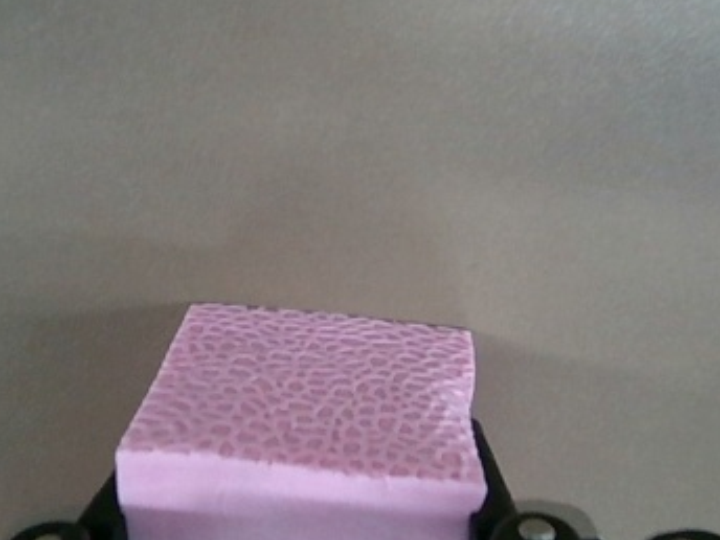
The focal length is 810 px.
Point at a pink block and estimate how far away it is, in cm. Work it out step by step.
Position in the image: (302, 484)
Edge pixels: (120, 483), (482, 483)
Size in the image = 482 - 120 = 362 px
Real size ~ 5.7 cm
Distance = focal length * real size / size in the image = 810 * 5.7 / 362 = 12.8 cm
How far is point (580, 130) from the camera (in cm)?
16.5
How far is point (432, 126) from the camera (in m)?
0.165
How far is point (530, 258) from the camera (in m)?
0.171
